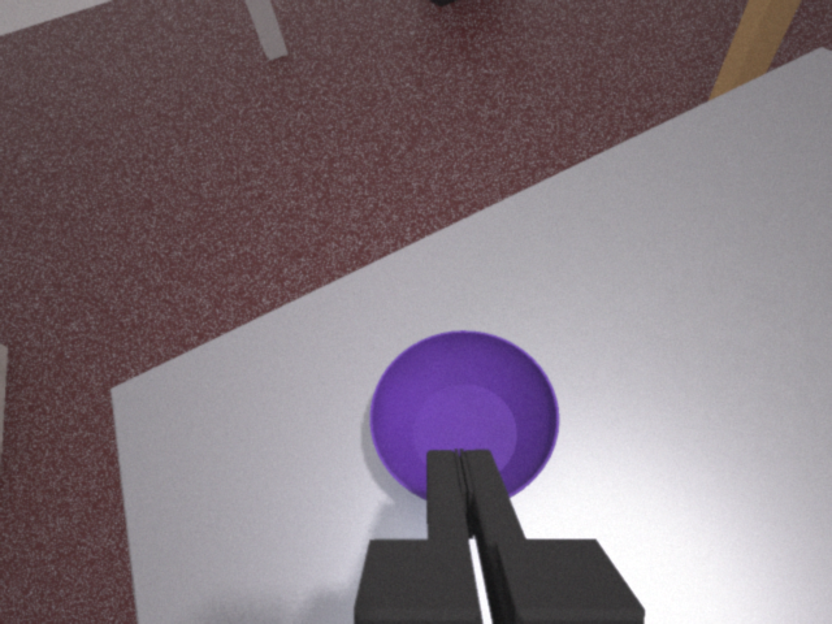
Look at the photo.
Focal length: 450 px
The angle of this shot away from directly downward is 37 deg.
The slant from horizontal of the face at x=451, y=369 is 49 deg.
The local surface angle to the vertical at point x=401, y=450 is 39 deg.
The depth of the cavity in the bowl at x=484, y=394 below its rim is 3.0 cm.
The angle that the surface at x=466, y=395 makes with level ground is 0 deg.
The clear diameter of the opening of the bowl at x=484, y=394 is 9.3 cm.
